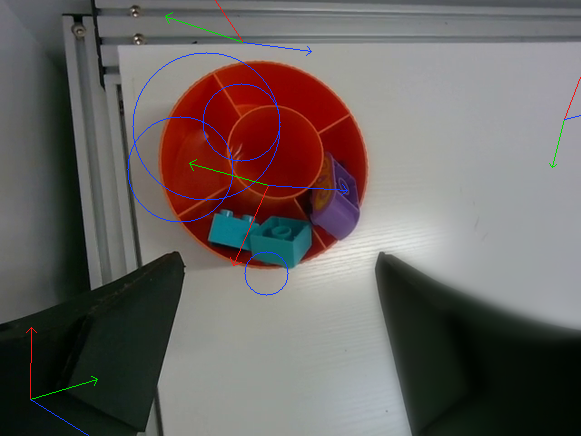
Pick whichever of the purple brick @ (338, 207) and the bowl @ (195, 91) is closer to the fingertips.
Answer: the purple brick
